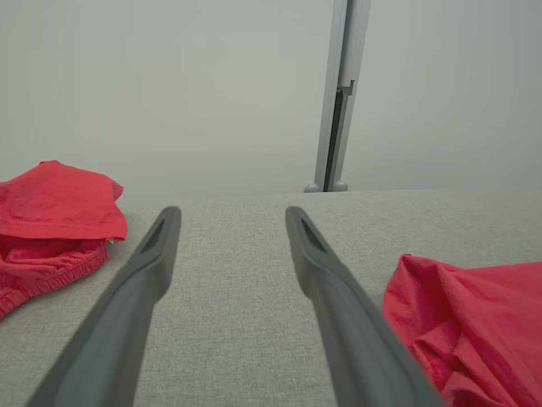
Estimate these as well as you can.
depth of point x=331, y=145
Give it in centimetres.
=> 76.1 cm
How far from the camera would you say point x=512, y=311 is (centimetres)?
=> 19.9 cm
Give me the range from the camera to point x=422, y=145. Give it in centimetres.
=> 77.2 cm
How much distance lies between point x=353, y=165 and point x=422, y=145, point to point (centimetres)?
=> 18.7 cm
